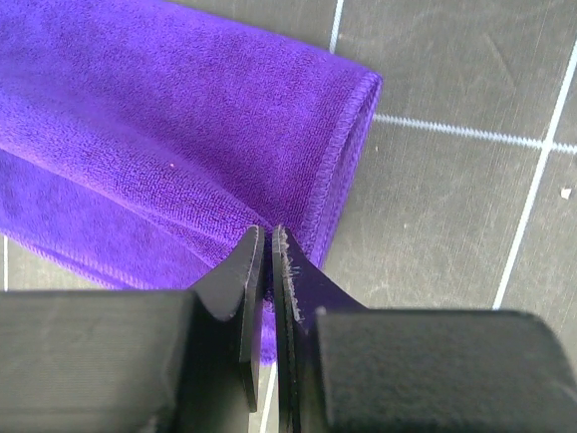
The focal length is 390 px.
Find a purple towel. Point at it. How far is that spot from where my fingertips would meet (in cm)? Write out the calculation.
Where the fingertips would meet: at (268, 240), depth ≈ 14.9 cm
Purple towel: at (93, 129), depth ≈ 16.7 cm
Forward = object depth − fingertip depth = 16.7 − 14.9 = 1.8 cm
Right of the fingertips ≈ -7.6 cm
Down from the fingertips ≈ -4.5 cm
Distance = √(forward² + right² + down²) = √(1.8² + (-7.6)² + (-4.5)²) = 9.0 cm
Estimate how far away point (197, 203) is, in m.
0.150
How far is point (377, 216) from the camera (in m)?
0.202
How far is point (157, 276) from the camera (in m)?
0.232
